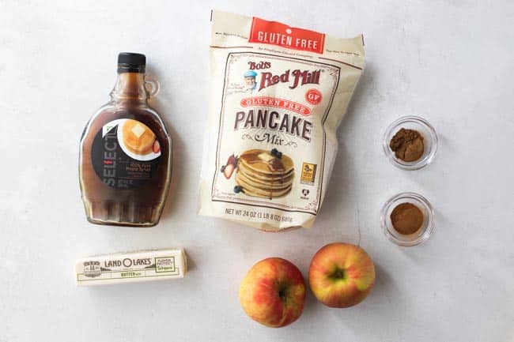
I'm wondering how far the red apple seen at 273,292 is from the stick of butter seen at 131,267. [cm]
16 centimetres
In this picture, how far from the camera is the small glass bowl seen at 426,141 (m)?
0.88 metres
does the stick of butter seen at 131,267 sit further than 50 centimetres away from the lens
yes
